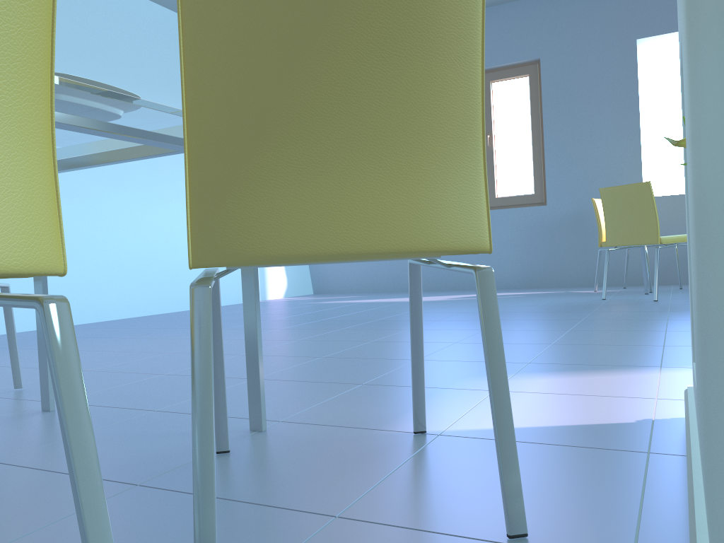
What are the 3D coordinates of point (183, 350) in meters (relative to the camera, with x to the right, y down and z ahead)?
(-0.73, 0.32, 2.55)

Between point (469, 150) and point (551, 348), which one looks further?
point (551, 348)

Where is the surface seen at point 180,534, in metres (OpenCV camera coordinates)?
(-0.23, 0.33, 0.78)

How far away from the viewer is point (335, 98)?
702mm

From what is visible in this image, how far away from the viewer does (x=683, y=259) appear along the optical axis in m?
4.93

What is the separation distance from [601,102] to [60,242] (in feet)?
17.5

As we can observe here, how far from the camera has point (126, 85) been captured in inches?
183

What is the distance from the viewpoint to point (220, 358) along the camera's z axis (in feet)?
3.58

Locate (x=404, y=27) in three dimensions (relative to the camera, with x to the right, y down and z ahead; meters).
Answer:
(0.05, -0.27, 0.70)

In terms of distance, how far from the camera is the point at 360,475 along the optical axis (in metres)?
0.96

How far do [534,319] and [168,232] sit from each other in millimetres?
2973

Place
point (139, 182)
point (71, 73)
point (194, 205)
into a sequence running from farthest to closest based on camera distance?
point (139, 182) → point (71, 73) → point (194, 205)

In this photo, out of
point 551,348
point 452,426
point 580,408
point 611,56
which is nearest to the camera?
point 452,426

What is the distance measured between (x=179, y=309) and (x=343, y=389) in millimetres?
3554

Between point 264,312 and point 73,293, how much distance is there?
124 cm

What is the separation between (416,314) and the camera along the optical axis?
1.14 metres

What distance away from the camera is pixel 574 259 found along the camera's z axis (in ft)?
17.4

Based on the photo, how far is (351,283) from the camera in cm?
627

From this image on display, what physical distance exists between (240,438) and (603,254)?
4.60 meters

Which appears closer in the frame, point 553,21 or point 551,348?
point 551,348

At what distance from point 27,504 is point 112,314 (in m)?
3.65

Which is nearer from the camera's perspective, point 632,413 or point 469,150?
point 469,150

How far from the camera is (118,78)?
460 cm
